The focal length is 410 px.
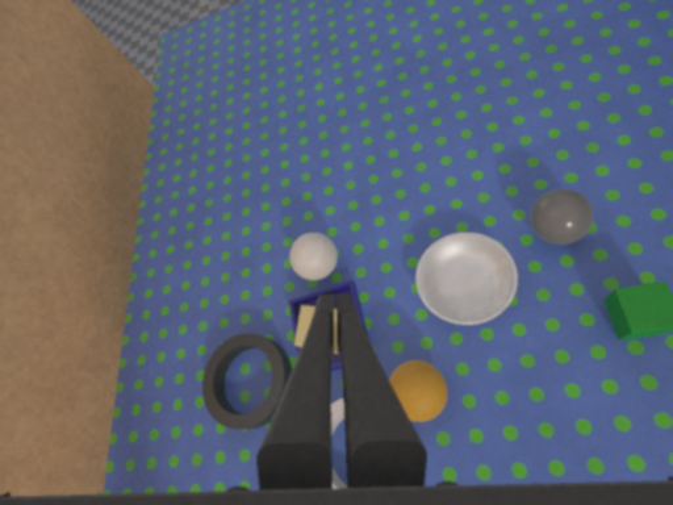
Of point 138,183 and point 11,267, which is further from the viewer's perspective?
point 138,183

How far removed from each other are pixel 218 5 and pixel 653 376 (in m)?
2.249

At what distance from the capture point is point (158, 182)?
0.661m

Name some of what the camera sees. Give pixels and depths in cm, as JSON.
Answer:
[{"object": "block", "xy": [640, 311], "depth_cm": 35.2}, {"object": "bowl", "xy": [467, 278], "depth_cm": 44.5}, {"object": "ball", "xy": [419, 389], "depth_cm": 36.9}]

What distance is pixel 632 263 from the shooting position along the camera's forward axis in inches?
15.86

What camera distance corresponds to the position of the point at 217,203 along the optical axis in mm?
604

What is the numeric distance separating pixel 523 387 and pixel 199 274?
423 millimetres

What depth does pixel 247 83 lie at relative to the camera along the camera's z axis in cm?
68.0

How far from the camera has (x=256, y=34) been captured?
0.719 metres

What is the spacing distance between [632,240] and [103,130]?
846 millimetres

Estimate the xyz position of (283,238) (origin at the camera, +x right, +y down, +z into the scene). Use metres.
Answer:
(-0.071, -0.018, 0.544)

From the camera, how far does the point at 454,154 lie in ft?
1.671

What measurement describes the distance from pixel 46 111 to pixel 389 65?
55.1cm

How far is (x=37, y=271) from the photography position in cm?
58.7

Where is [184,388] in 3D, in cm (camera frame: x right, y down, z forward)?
(-19.0, 17.0, 50.9)

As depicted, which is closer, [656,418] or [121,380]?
[656,418]

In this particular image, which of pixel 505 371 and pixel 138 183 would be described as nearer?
pixel 505 371

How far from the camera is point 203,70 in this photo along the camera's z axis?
0.730 m
